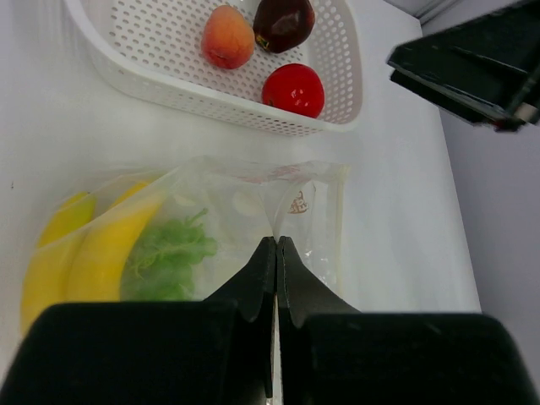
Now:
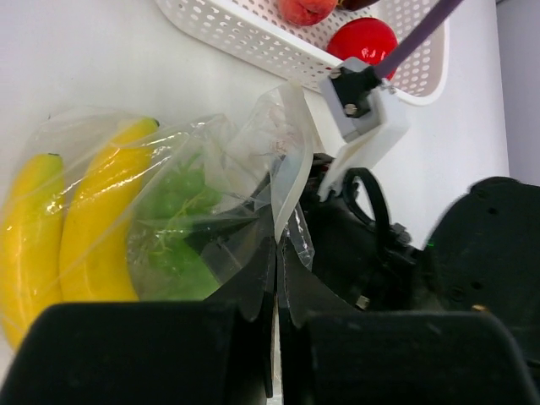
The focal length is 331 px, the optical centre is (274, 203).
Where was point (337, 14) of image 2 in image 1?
[268, 57]
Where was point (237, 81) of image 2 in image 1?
[180, 129]
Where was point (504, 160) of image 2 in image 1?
[446, 163]
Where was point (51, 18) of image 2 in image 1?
[6, 98]
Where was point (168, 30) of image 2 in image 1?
[113, 93]
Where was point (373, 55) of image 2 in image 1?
[297, 93]
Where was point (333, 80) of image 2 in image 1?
moved
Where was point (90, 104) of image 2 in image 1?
[47, 167]
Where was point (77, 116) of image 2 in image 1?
[36, 179]
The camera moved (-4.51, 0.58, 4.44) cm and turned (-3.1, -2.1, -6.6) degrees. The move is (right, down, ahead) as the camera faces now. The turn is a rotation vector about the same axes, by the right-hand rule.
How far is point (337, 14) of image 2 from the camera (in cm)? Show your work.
Match in image 1: (268, 57)
Lens distortion: small
Corrected for the turn = (268, 57) rotated by (3.1, 2.1, 6.6) degrees = (298, 36)
Parallax in x = 298 - 337 = -39 px
Pixels from centre = 298 - 274 = 24 px
Depth = (focal length * move right - pixels from centre * move ahead) / parallax = (331 * (-4.51) - 24 * 4.44) / (-39) = (-1492.81 - 106.56) / (-39) = -1599.37 / (-39) = 41.0 cm
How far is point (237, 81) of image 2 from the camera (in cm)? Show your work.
Match in image 1: (180, 129)
Lens distortion: small
Corrected for the turn = (180, 129) rotated by (3.1, 2.1, 6.6) degrees = (202, 101)
Parallax in x = 202 - 237 = -35 px
Pixels from centre = 202 - 274 = -72 px
Depth = (focal length * move right - pixels from centre * move ahead) / parallax = (331 * (-4.51) - (-72) * 4.44) / (-35) = (-1492.81 - (-319.68)) / (-35) = -1173.13 / (-35) = 33.5 cm
